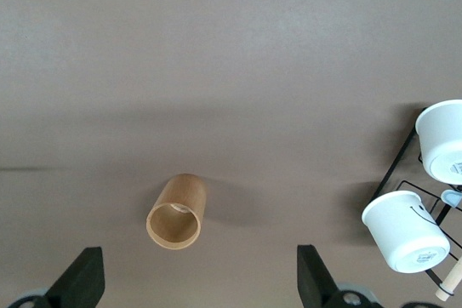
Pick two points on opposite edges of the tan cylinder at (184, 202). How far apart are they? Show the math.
Actual span ≈ 13.7 cm
Opposite edges: (162, 246), (197, 177)
Span in pixels = √((197 - 162)² + (246 - 177)²) = 77 px
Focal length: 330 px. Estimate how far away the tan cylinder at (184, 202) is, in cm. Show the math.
Distance = focal length × actual span / span in pixels = 330 × 13.7 / 77 = 58.7 cm
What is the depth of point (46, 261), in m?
0.67
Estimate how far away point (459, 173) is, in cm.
44.5
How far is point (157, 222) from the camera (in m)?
0.52
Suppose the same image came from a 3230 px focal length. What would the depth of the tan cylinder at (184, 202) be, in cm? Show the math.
Distance = focal length × actual span / span in pixels = 3230 × 13.7 / 77 = 574.7 cm
